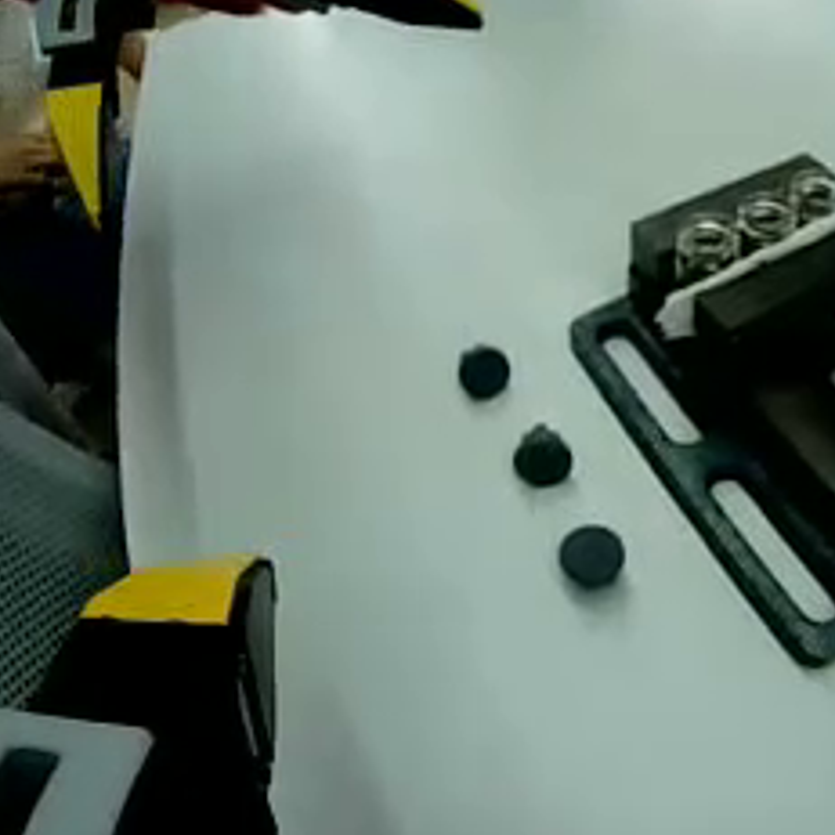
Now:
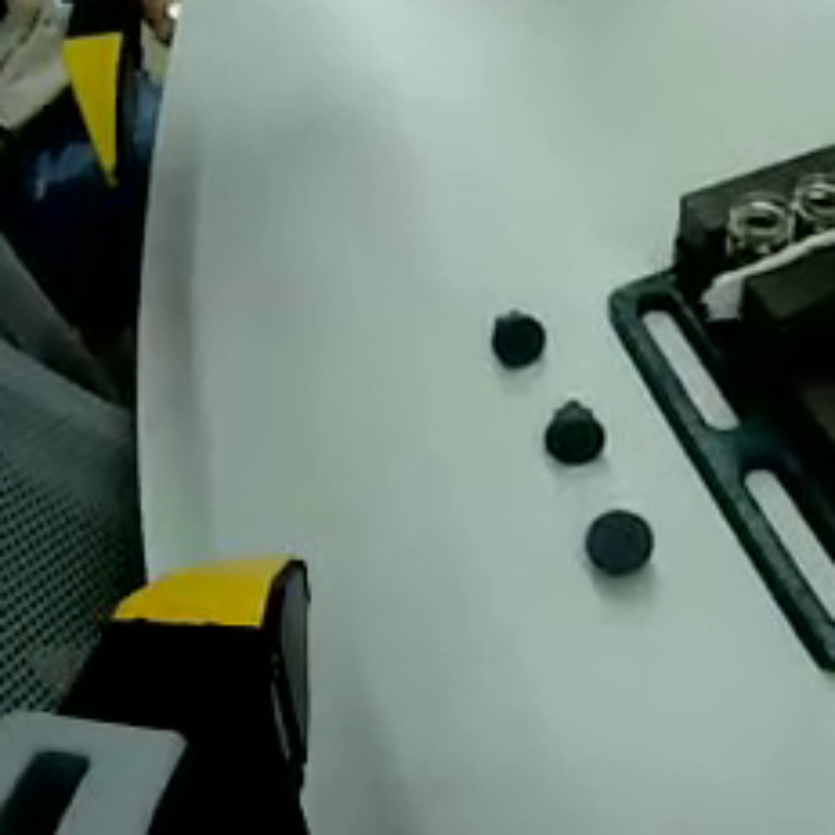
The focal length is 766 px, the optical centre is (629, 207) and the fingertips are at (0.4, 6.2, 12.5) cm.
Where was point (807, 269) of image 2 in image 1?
[756, 282]
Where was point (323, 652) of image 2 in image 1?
[294, 658]
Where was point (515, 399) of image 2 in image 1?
[483, 427]
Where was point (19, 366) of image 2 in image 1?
[3, 419]
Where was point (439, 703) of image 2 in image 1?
[424, 724]
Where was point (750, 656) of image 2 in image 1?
[727, 657]
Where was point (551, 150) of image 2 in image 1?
[508, 188]
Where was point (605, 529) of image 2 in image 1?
[577, 544]
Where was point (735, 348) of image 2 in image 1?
[692, 364]
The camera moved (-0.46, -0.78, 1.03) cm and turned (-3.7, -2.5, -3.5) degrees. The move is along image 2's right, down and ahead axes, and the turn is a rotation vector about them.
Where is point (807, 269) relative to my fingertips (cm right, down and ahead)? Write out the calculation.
In image 1: (756, 282)
Lens distortion: small
With the camera's turn undone = (756, 282) rotated by (3.7, 2.5, 3.5) degrees = (787, 241)
Parallax in y = 241 − 269 = -28 px
Pixels from centre = 241 − 207 = 34 px
Depth = (focal length × move down − pixels from centre × move ahead) ÷ parallax = (766 × (-0.78) − 34 × 1.03) ÷ (-28) = (-597.48 − 35.02) ÷ (-28) = -632.5 ÷ (-28) = 22.6 cm
Right of the camera ≈ 5.4 cm
Down from the camera ≈ 1.9 cm
Offset = (right, down, depth) − fingertips = (5.4, 1.9, 22.6) − (0.4, 6.2, 12.5) = (5.0, -4.3, 10.1) cm
Between the fingers? no
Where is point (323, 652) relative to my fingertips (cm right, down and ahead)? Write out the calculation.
In image 1: (294, 658)
Lens distortion: too large to triangulate
Estimated depth ≈ 17.7 cm
Right of the camera ≈ -8.6 cm
Down from the camera ≈ 12.5 cm
Offset = (right, down, depth) − fingertips = (-8.6, 12.5, 17.7) − (0.4, 6.2, 12.5) = (-9.0, 6.3, 5.2) cm
Between the fingers? no
